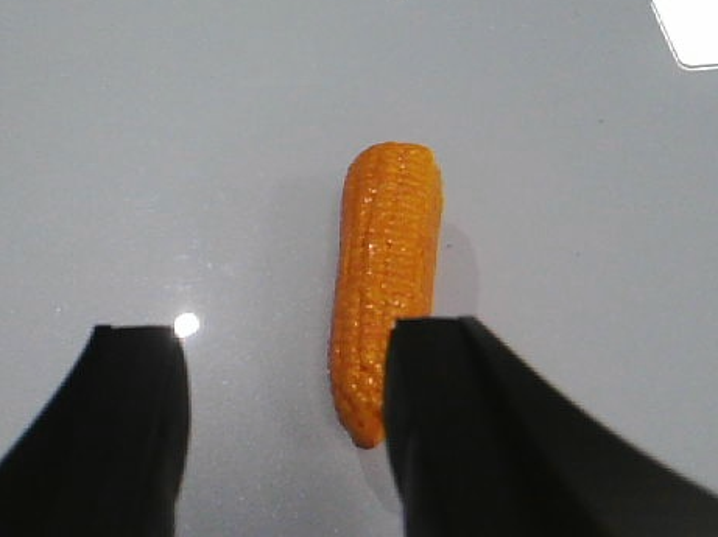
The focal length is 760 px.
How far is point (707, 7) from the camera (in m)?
0.437
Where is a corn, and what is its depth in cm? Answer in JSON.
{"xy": [391, 195], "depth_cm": 32.5}
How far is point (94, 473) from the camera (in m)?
0.080
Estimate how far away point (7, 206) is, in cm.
41.4
